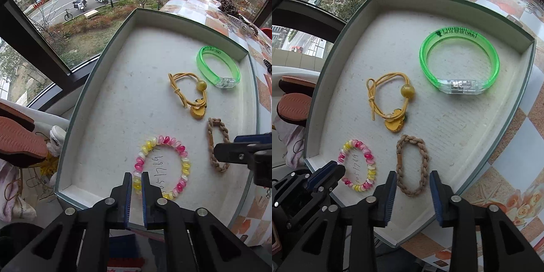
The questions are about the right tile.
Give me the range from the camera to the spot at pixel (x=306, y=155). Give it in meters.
0.176 meters

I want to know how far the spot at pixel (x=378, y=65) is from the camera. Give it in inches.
5.3 inches

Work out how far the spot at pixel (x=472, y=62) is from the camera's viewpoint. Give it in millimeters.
101 millimeters

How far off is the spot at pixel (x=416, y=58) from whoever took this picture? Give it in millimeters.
119 millimeters

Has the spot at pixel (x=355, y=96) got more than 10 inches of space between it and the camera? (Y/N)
N

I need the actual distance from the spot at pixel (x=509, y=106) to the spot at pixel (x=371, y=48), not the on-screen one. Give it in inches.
6.7 inches

